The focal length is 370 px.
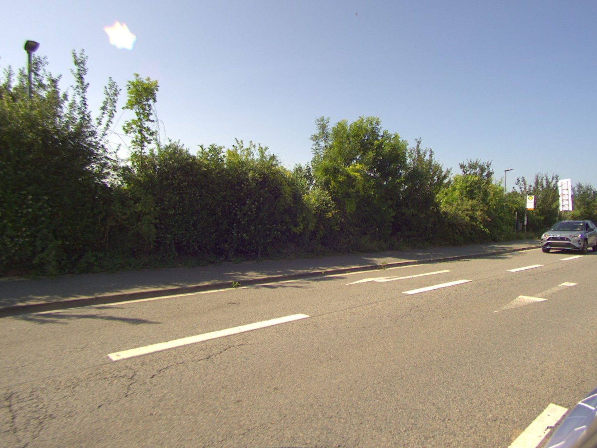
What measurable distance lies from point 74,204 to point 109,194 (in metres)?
0.94

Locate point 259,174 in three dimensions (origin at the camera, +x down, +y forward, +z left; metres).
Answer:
(-1.57, 12.07, 1.28)

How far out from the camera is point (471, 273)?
1111 centimetres

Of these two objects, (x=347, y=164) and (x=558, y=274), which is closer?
(x=558, y=274)

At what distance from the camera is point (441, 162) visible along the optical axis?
69.0 feet

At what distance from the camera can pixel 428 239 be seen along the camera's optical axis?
66.0ft

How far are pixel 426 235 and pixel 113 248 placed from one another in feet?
50.6

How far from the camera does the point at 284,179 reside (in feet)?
41.4

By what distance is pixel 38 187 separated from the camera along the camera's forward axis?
830cm

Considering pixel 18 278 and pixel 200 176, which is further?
pixel 200 176

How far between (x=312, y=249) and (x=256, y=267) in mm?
3617

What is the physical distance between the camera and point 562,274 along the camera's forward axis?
10.8 metres

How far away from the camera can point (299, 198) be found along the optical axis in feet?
43.3

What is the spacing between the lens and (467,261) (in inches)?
582

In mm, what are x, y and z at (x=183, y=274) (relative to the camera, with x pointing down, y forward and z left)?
(1216, 9234, 2878)

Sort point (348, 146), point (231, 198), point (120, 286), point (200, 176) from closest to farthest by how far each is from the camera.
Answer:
1. point (120, 286)
2. point (200, 176)
3. point (231, 198)
4. point (348, 146)

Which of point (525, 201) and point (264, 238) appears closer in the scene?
point (264, 238)

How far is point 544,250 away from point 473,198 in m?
5.47

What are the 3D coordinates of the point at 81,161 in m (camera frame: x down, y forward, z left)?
(-1.47, 8.95, 5.32)

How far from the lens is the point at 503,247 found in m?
20.7

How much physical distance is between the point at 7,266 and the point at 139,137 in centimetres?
422

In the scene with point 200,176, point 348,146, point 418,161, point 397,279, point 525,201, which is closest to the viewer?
point 397,279

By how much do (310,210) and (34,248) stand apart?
8.58 m
